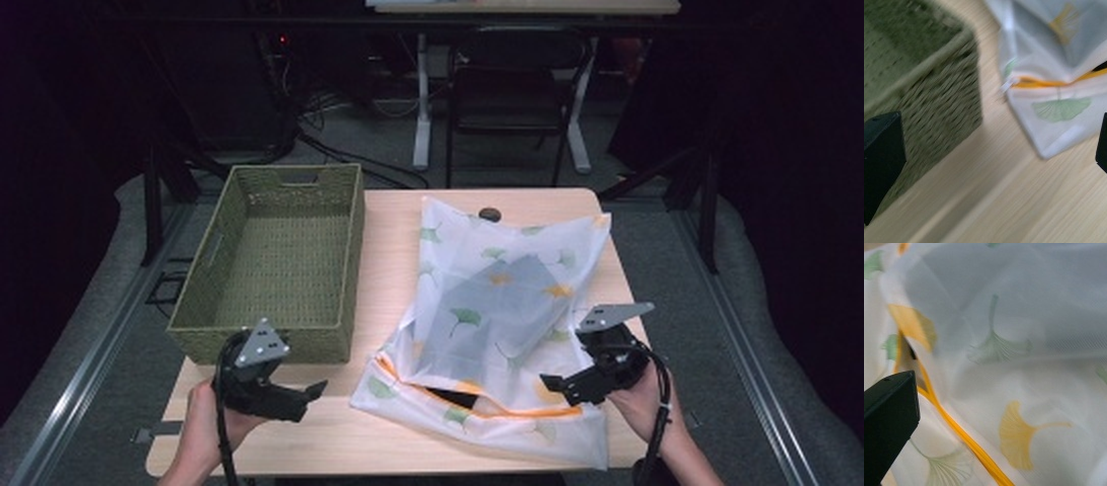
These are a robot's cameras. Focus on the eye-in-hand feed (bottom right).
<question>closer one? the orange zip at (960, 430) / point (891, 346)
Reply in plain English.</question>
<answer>For the orange zip at (960, 430) versus point (891, 346), closer to the camera is the orange zip at (960, 430).</answer>
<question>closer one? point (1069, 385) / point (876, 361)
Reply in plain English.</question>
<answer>For point (1069, 385) versus point (876, 361), closer to the camera is point (1069, 385).</answer>
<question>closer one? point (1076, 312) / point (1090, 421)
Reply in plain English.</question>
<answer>For point (1076, 312) versus point (1090, 421), closer to the camera is point (1090, 421).</answer>
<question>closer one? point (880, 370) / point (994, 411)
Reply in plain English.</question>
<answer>For point (880, 370) versus point (994, 411), closer to the camera is point (994, 411).</answer>
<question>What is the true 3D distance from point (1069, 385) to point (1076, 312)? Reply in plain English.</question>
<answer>Straight-line distance, point (1069, 385) to point (1076, 312): 78 mm.</answer>
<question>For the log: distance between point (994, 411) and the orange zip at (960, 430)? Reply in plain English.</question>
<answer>Measured in 3D, the distance from point (994, 411) to the orange zip at (960, 430) is 35 mm.</answer>
